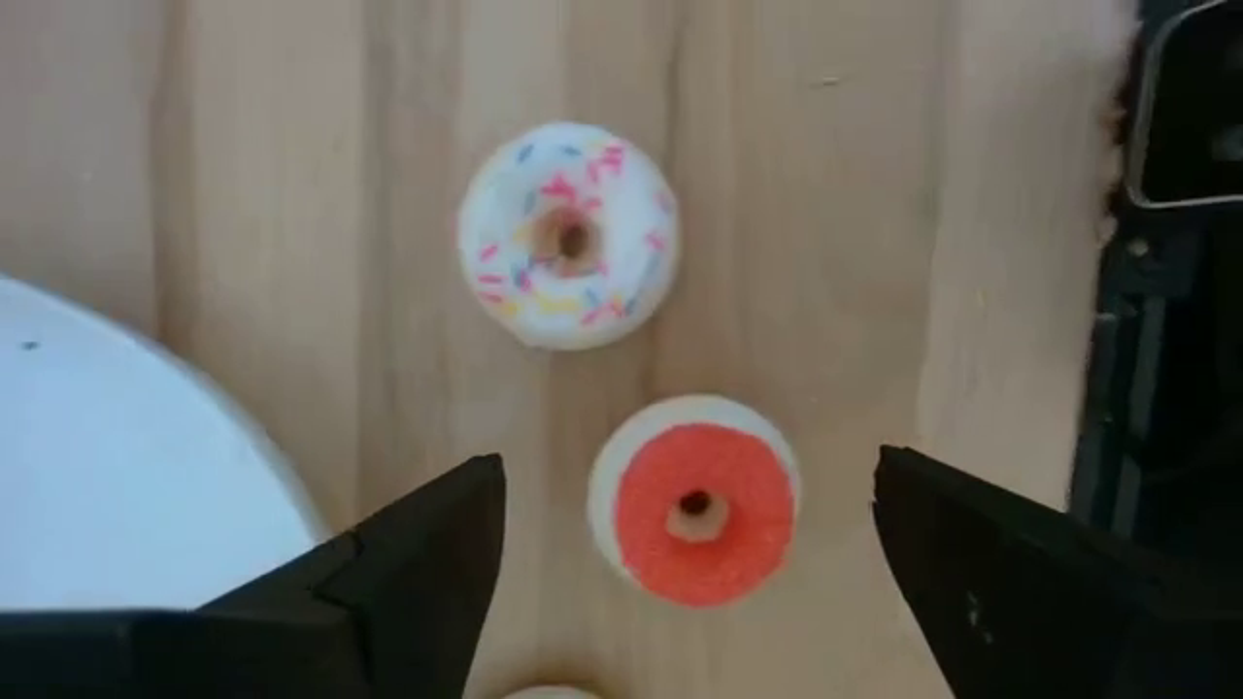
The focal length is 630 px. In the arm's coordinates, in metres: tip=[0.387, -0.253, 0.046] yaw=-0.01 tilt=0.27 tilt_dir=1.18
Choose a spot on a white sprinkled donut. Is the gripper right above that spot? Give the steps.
White sprinkled donut: at (568, 216)
Spot straight below the gripper: (656, 424)
Gap right in the picture ≈ -0.019 m
Gap up in the picture ≈ 0.047 m
Picture right, in the arm's axes = (cos(yaw), sin(yaw)) = (cos(-0.01), sin(-0.01)) = (1.000, -0.010)
Picture up, in the arm's axes = (-sin(yaw), cos(yaw)) = (0.010, 1.000)
Move = gap right · picture right + gap up · picture up = -0.019 · (1.000, -0.010) + 0.047 · (0.010, 1.000) = (-0.019, 0.047) m
New position = tip + move = (0.387, -0.253) + (-0.019, 0.047) = (0.368, -0.206) m
Distance to move = √((-0.019)² + 0.047²) = 0.051 m
Lined up (within 0.02 m)? 0.051 ≥ 0.02, so no
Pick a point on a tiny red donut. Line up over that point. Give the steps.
Tiny red donut: at (705, 457)
Spot straight below the gripper: (656, 424)
Gap right in the picture ≈ 0.011 m
Gap up in the picture ≈ -0.007 m
Picture right, in the arm's axes = (cos(yaw), sin(yaw)) = (cos(-0.01), sin(-0.01)) = (1.000, -0.010)
Picture up, in the arm's axes = (-sin(yaw), cos(yaw)) = (0.010, 1.000)
Move = gap right · picture right + gap up · picture up = 0.011 · (1.000, -0.010) + (-0.007) · (0.010, 1.000) = (0.011, -0.007) m
New position = tip + move = (0.387, -0.253) + (0.011, -0.007) = (0.398, -0.260) m
Distance to move = √(0.011² + (-0.007)²) = 0.013 m
Already lined up (within 0.02 m)? 0.013 < 0.02, so yes
